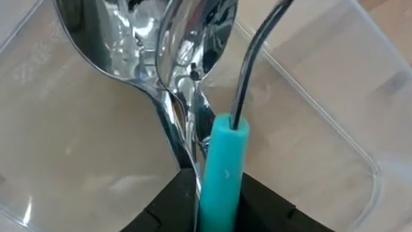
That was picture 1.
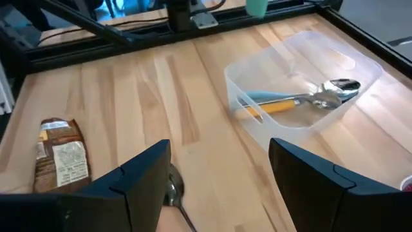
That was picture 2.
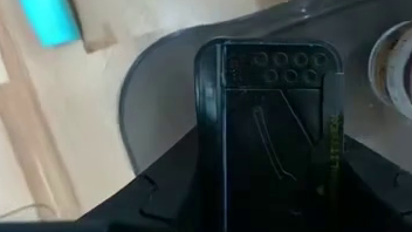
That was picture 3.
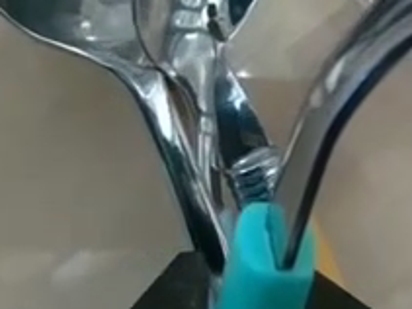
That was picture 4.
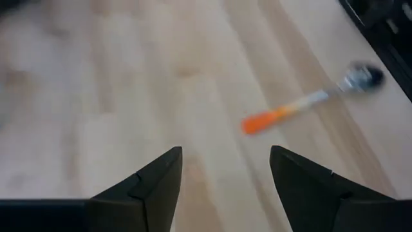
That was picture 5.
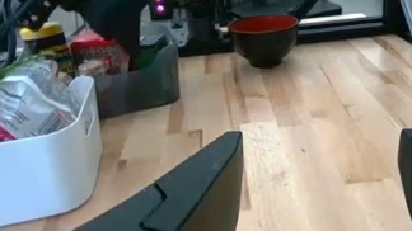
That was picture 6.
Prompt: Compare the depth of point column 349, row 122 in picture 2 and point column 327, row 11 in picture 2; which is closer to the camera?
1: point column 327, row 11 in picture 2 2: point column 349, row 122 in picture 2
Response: 2

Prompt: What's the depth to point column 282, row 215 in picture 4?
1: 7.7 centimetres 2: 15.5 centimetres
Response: 1

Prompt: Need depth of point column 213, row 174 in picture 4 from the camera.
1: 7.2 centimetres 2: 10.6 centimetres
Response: 2

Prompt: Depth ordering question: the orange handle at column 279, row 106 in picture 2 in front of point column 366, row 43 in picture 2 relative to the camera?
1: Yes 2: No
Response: 1

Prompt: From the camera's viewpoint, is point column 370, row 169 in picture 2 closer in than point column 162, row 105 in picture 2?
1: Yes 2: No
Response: 1

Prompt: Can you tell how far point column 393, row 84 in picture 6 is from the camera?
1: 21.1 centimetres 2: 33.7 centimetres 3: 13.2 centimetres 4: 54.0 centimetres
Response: 4

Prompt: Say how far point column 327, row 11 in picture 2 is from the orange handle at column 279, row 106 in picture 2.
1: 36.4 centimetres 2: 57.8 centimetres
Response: 1

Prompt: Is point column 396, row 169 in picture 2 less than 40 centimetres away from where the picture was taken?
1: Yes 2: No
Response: 1

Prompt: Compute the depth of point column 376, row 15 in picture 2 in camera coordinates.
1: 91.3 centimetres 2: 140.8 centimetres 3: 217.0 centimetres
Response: 3

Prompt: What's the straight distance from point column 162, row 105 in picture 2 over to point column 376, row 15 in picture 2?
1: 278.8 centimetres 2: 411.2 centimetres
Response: 1

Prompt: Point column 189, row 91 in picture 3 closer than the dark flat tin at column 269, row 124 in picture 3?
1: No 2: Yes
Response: 1

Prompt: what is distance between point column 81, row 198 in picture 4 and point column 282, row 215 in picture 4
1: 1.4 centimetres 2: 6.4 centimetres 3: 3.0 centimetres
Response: 2

